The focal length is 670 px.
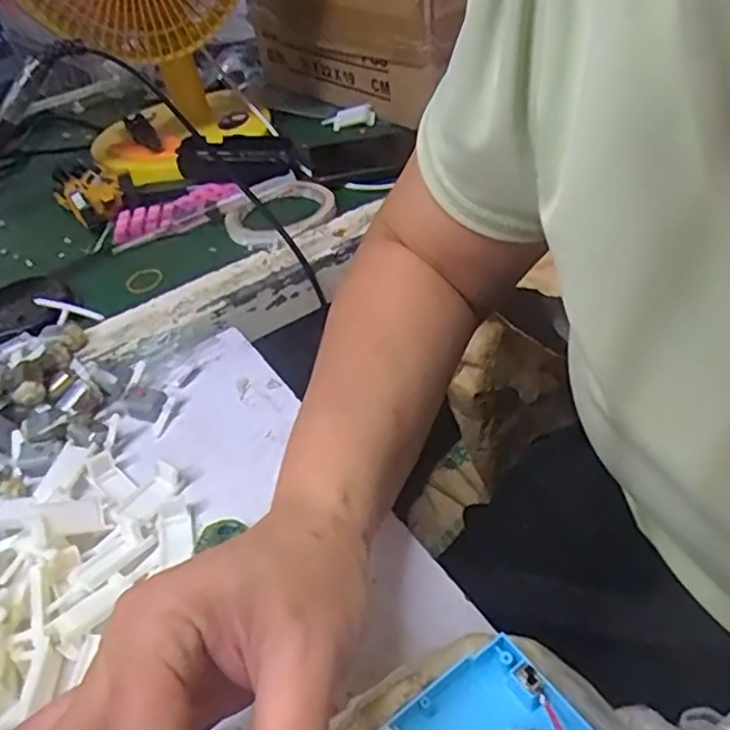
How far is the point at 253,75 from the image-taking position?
2.864 feet

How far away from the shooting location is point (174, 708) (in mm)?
179

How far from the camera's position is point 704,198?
0.21m

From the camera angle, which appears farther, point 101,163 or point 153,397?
point 101,163

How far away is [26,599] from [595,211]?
1.061ft

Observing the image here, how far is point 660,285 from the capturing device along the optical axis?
0.23m

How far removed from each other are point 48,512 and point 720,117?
13.66 inches

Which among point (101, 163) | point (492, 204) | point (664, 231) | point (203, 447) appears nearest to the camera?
point (664, 231)

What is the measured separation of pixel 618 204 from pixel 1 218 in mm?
624

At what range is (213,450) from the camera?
1.345ft

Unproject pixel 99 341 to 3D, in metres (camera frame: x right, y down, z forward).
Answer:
(-0.190, -0.017, 0.479)

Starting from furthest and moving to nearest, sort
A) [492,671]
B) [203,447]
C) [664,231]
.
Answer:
1. [203,447]
2. [492,671]
3. [664,231]

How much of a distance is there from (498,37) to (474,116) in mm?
33

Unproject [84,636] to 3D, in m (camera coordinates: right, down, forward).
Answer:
(-0.133, 0.129, 0.317)

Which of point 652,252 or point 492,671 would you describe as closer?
point 652,252

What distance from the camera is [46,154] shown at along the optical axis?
77.1 cm

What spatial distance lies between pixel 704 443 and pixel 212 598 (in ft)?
0.56

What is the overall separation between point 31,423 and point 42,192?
1.361ft

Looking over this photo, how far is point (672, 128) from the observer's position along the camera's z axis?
226mm

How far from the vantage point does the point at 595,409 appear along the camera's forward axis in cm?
28.7

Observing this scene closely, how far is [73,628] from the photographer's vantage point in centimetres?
31.7

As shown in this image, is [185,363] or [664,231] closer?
[664,231]

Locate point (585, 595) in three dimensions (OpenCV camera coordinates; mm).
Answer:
(118, 123, 357)
